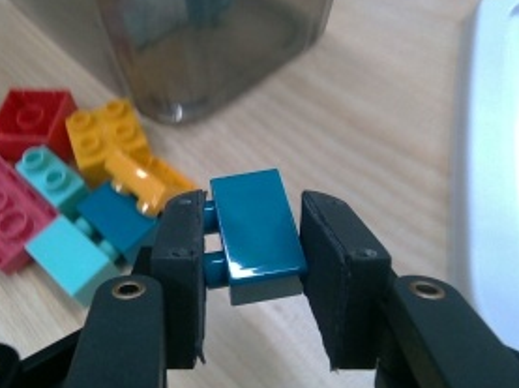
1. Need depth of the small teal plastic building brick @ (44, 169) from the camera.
The distance from the camera to the small teal plastic building brick @ (44, 169) is 17.3 centimeters.
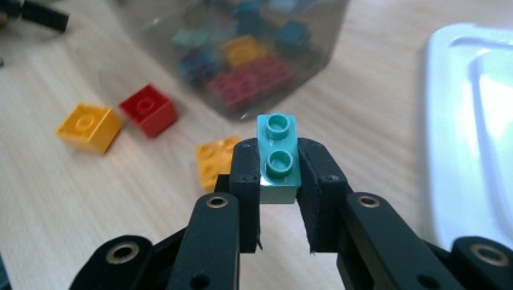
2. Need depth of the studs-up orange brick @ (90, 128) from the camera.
The distance from the camera to the studs-up orange brick @ (90, 128) is 19.5 centimeters.
